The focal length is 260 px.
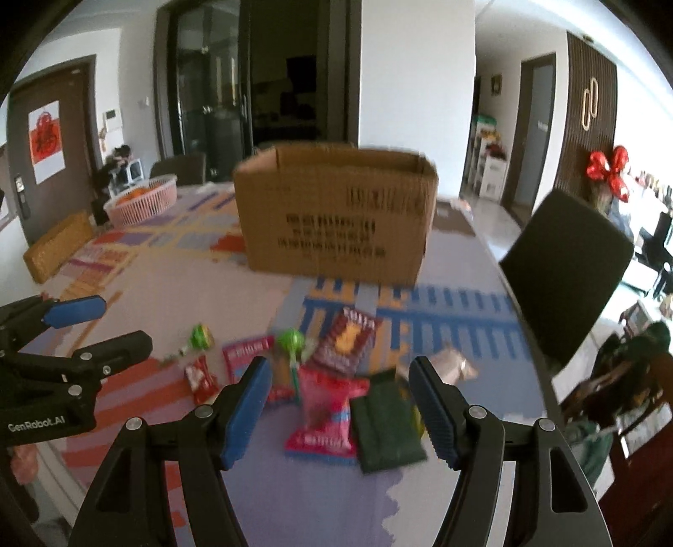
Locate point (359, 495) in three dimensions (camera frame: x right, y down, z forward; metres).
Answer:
(0.014, 0.149, 0.144)

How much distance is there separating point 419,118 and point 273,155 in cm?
111.8

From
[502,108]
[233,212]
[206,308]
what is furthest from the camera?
[502,108]

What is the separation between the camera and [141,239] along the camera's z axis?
0.45 m

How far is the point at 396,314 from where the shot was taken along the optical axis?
11.50 inches

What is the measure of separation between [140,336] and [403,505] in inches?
8.17

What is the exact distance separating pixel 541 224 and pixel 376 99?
101.5cm

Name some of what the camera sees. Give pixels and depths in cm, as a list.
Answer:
- pink-red packet [326,415]: 17.3 cm
- dark green packet [387,423]: 18.2 cm
- brown-red packet [349,341]: 24.7 cm
- pale beige wrapper [457,364]: 20.4 cm

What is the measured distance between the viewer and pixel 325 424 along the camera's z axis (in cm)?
16.8

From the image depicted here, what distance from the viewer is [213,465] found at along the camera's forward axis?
51 millimetres

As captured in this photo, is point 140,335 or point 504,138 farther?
point 504,138

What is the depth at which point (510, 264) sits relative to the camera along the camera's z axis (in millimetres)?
696

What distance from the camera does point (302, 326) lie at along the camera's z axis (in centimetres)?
27.6

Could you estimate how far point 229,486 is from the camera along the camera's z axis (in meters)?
0.14

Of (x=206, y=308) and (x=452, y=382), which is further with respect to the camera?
(x=206, y=308)

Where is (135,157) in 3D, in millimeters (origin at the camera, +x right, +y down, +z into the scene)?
(-1749, -1134, 1472)

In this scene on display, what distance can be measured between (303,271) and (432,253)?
0.21 meters

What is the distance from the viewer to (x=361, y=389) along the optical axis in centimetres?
18.5
